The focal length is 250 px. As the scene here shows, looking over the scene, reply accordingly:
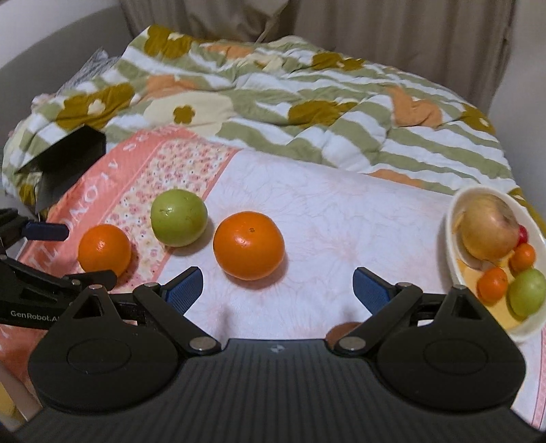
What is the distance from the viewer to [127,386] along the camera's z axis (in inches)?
1.45

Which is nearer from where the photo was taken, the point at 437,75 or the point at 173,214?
the point at 173,214

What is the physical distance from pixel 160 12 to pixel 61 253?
149.3 cm

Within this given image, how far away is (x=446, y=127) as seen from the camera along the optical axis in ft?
2.213

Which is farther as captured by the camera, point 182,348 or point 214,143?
point 214,143

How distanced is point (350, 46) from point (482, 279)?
50.54 inches

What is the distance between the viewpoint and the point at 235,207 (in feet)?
0.875

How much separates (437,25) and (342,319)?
1347 millimetres

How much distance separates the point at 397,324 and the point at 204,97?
0.759m

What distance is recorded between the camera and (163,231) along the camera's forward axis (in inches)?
8.28

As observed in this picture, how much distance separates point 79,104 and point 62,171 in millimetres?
289

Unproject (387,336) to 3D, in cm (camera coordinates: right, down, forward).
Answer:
(3.2, 3.6, 6.2)

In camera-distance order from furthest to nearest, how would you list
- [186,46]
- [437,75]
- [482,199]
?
[437,75], [186,46], [482,199]

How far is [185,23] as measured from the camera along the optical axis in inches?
41.55

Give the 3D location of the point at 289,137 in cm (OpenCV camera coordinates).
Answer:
(3.4, -19.3, 63.8)

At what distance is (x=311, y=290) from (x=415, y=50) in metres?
1.322

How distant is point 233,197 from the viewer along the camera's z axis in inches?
10.80

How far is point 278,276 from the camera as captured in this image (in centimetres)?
22.1

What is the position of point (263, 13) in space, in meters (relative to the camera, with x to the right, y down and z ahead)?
(-0.060, -0.924, 0.923)

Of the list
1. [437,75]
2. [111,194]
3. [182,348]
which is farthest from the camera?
[437,75]

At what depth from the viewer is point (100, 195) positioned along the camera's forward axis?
274 millimetres

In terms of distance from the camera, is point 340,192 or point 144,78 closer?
point 340,192

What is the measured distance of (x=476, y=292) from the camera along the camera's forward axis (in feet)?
0.634
